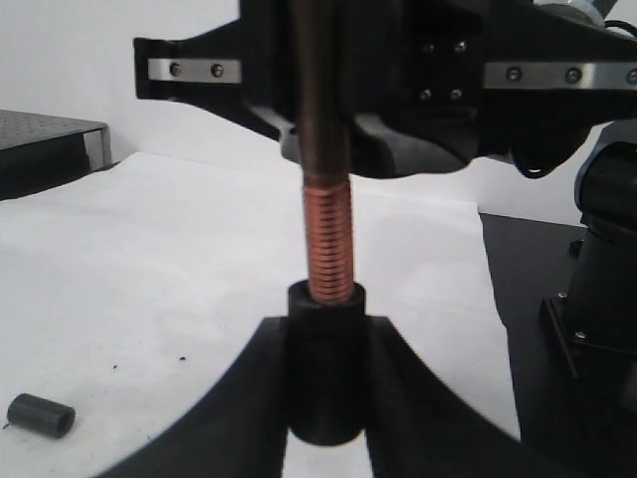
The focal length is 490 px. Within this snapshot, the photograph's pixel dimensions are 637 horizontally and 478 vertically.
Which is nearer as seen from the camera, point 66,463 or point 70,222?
point 66,463

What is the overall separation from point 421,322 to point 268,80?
381 millimetres

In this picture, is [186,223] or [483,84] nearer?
[483,84]

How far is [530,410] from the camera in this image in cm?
33.3

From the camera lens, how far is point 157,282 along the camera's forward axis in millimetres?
464

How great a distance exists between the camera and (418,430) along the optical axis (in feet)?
0.231

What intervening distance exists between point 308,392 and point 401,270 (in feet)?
1.414

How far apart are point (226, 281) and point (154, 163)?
45.1 cm

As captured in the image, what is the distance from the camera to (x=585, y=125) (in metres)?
0.139

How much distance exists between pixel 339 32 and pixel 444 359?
0.346 metres

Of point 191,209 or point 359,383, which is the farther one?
point 191,209

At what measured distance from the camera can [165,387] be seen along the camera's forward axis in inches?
13.02

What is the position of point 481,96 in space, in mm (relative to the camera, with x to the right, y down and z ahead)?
(45, -34, 137)

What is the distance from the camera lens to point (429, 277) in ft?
1.686

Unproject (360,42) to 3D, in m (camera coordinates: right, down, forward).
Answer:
(0.006, -0.027, 0.075)

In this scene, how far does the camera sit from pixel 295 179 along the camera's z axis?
822mm

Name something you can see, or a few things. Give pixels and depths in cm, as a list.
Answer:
- black sleeve (326, 389): 10.3 cm
- copper bolt (328, 240): 9.5 cm

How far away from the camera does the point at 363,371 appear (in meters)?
0.108
